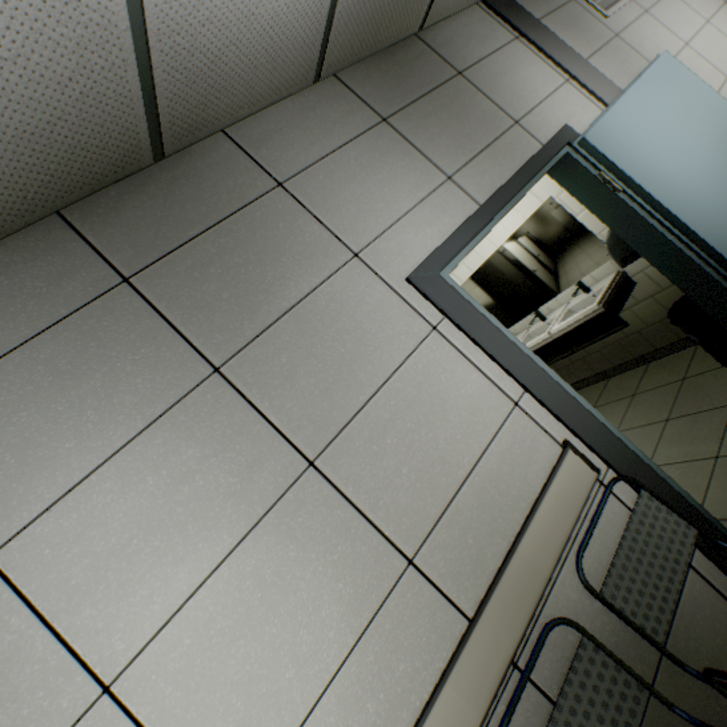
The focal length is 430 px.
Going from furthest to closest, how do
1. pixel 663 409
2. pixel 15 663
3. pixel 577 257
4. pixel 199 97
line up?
1. pixel 577 257
2. pixel 663 409
3. pixel 199 97
4. pixel 15 663

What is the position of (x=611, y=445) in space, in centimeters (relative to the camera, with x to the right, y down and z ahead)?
(111, 36, 197)

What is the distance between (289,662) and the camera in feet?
4.38

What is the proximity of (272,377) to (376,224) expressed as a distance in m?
0.93

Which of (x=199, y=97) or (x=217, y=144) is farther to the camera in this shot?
(x=217, y=144)

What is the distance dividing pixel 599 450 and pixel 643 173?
191 centimetres

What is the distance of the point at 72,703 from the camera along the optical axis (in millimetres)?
1154

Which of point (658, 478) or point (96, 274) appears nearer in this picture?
point (96, 274)

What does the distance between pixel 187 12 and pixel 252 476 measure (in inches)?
62.2

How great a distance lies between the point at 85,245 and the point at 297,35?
1.31 meters

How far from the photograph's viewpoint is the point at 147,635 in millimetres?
1248

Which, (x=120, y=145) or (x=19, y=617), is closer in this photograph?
(x=19, y=617)

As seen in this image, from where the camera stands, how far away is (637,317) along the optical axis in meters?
4.18

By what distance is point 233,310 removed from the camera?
1657 millimetres

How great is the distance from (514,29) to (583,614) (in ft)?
12.1

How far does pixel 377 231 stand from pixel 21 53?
137 cm

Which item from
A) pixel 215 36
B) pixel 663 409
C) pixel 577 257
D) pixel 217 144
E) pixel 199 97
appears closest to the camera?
pixel 215 36

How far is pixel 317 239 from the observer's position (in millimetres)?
1894

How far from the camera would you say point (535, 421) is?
75.3 inches

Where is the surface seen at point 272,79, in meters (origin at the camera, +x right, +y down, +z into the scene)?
(-0.43, -1.34, 1.92)

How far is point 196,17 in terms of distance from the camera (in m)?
1.39

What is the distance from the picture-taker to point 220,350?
159cm

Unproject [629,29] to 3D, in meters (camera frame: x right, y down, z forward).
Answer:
(2.33, -2.94, 3.65)
